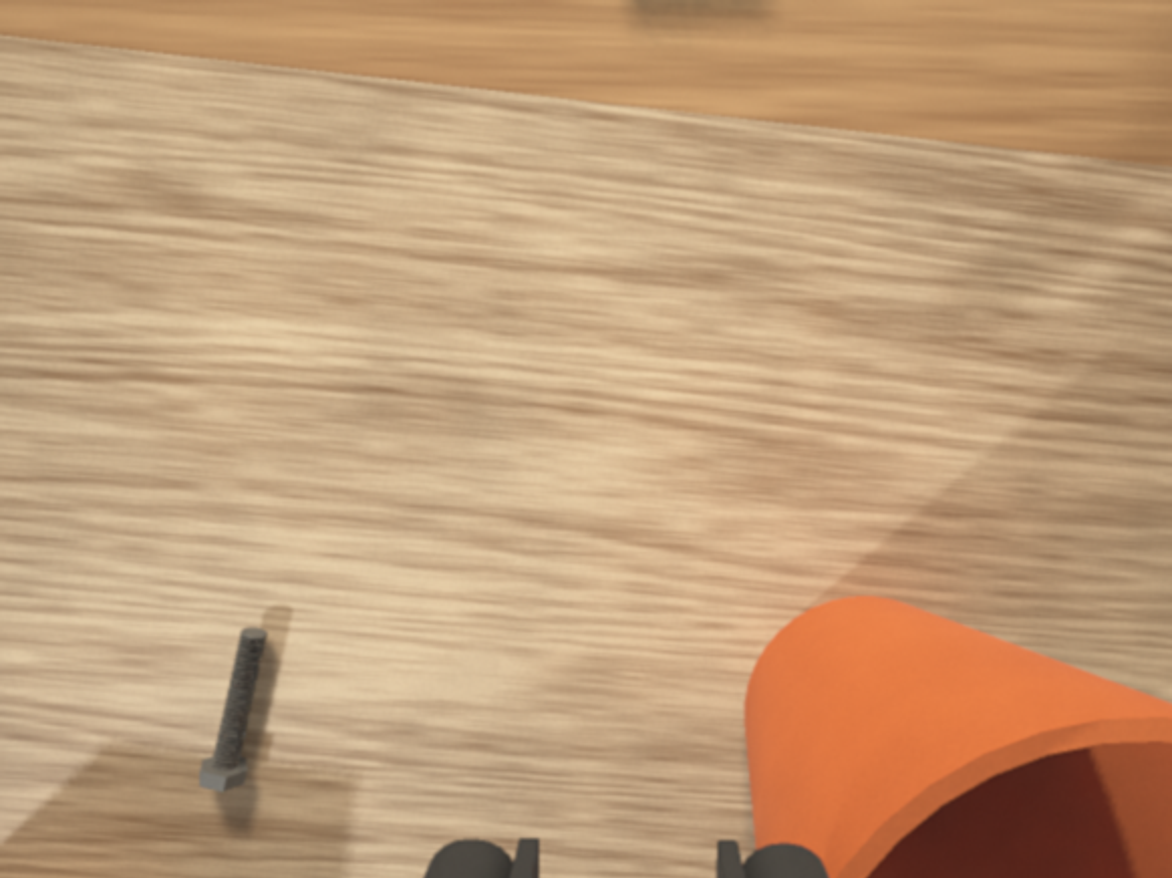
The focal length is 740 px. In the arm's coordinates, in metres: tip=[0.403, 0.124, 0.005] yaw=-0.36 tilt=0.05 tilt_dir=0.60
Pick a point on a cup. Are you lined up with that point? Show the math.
Cup: at (1026, 836)
Going straight down, the gripper lands at: (621, 625)
Gap right in the image ~ 0.087 m
Gap up in the image ~ -0.035 m
Image right, in the arm's axes = (cos(yaw), sin(yaw)) = (cos(-0.36), sin(-0.36)) = (0.936, -0.352)
Image up, in the arm's axes = (-sin(yaw), cos(yaw)) = (0.352, 0.936)
Move = gap right * image right + gap up * image up = 0.087 * (0.936, -0.352) + (-0.035) * (0.352, 0.936) = (0.069, -0.063) m
New position = tip + move = (0.403, 0.124) + (0.069, -0.063) = (0.472, 0.061) m
Length of the move = sqrt(0.069**2 + (-0.063)**2) = 0.093 m
Lined up (within 0.02 m)? 0.093 >= 0.02, so no
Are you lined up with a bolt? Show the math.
Bolt: at (234, 715)
Going straight down, the gripper lands at: (621, 625)
Gap right in the image ~ -0.091 m
Gap up in the image ~ -0.020 m
Image right, in the arm's axes = (cos(yaw), sin(yaw)) = (cos(-0.36), sin(-0.36)) = (0.936, -0.352)
Image up, in the arm's axes = (-sin(yaw), cos(yaw)) = (0.352, 0.936)
Move = gap right * image right + gap up * image up = -0.091 * (0.936, -0.352) + (-0.020) * (0.352, 0.936) = (-0.092, 0.013) m
New position = tip + move = (0.403, 0.124) + (-0.092, 0.013) = (0.311, 0.137) m
Length of the move = sqrt((-0.092)**2 + 0.013**2) = 0.093 m
Lined up (within 0.02 m)? 0.093 >= 0.02, so no
